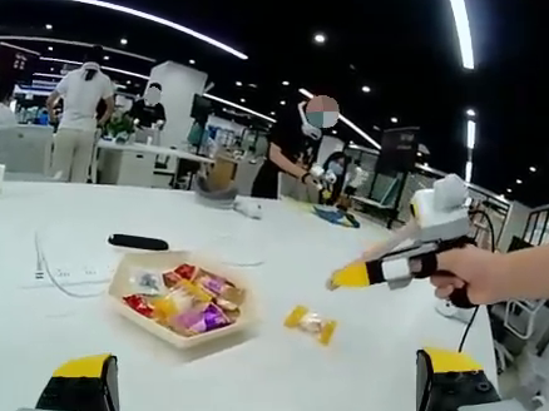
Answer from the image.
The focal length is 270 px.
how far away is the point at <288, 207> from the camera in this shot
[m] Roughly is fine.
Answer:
about 1.38 metres
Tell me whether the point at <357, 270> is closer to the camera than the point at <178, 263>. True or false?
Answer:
true
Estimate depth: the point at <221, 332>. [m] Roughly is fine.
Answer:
about 0.27 metres
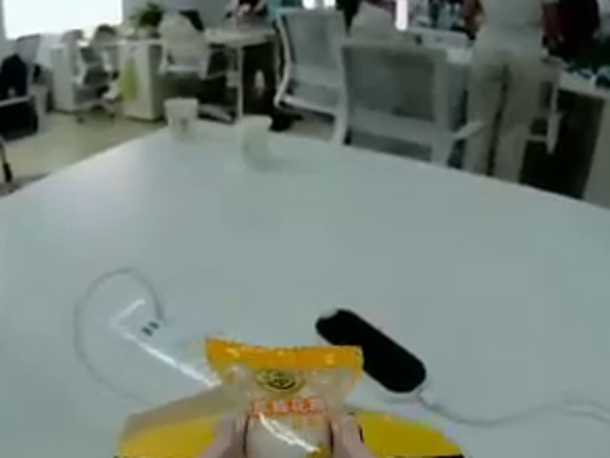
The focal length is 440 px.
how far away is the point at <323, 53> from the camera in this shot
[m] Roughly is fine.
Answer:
about 2.03 metres
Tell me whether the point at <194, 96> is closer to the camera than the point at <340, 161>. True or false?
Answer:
false
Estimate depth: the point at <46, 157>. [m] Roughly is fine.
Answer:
about 2.99 metres
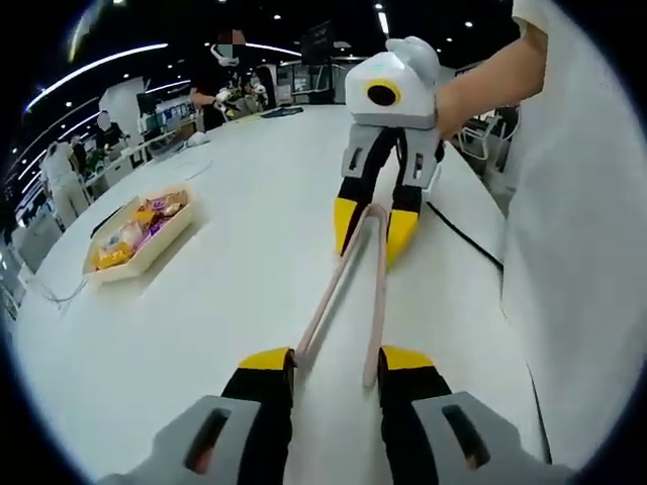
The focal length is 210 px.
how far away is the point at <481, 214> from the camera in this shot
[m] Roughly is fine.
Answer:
about 0.24 metres
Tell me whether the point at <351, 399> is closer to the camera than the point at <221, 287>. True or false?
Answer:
true
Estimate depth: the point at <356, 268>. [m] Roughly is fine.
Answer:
about 0.17 metres
